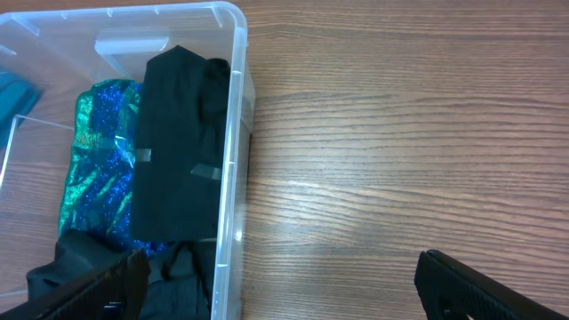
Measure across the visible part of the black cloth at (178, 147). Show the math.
True size ≈ 20.3 cm
Edges: (171, 240), (187, 50)
Size in pixels = √((187 − 171)² + (240 − 50)²) = 191 px
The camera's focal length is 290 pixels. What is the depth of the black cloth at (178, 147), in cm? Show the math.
Distance from the camera = focal length × true size / size in pixels = 290 × 20.3 / 191 = 30.8 cm
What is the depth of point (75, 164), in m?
0.34
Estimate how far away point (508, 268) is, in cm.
31.7
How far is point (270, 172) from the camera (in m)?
0.37
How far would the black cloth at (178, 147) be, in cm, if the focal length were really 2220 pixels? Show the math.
Distance from the camera = focal length × true size / size in pixels = 2220 × 20.3 / 191 = 235.9 cm
